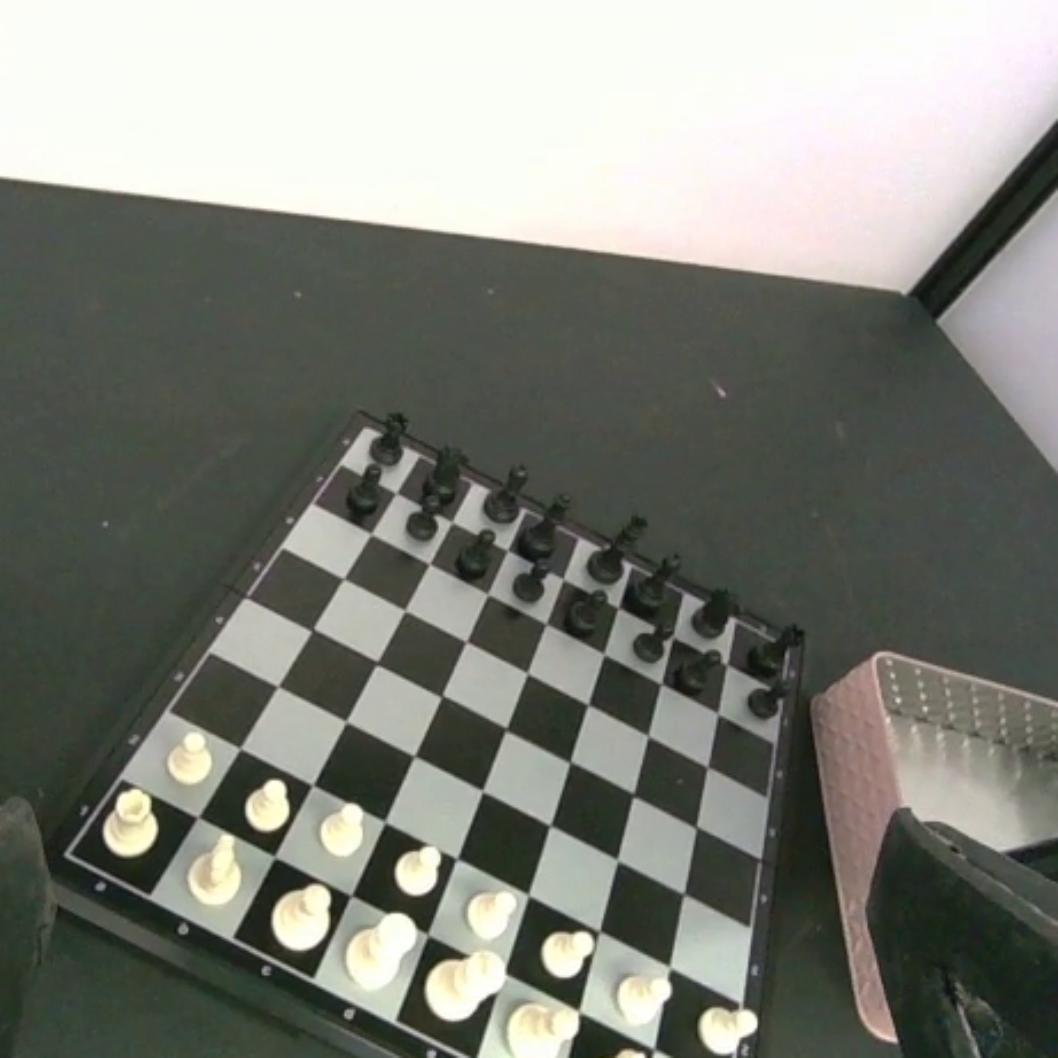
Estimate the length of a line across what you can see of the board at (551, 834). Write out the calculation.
Real span ≈ 26.8 cm
Opposite edges: (189, 647), (766, 945)
Span in pixels = √((766 - 189)² + (945 - 647)²) = 649 px
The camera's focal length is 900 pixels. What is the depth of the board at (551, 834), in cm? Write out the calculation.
Distance from the camera = focal length × real span / span in pixels = 900 × 26.8 / 649 = 37.2 cm
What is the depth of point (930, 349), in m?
0.78
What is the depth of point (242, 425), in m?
0.47
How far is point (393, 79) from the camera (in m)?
0.56
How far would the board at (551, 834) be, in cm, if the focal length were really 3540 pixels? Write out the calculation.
Distance from the camera = focal length × real span / span in pixels = 3540 × 26.8 / 649 = 146.2 cm
